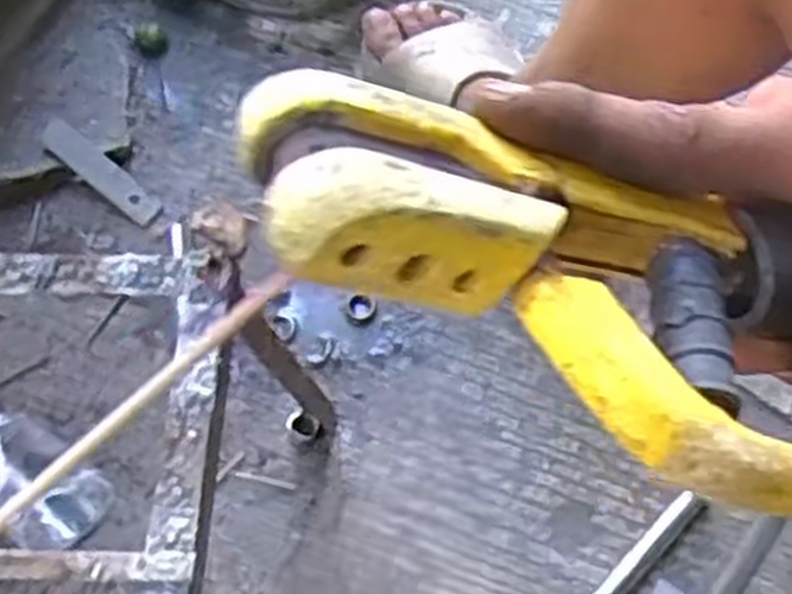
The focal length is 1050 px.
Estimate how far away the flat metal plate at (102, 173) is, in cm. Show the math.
Opposite edges: (45, 126), (155, 221)
Real size ≈ 12.3 cm
Size in pixels = √((155 - 45)² + (221 - 126)²) = 145 px
Depth = focal length · real size / size in pixels = 1050 · 12.3 / 145 = 89.1 cm
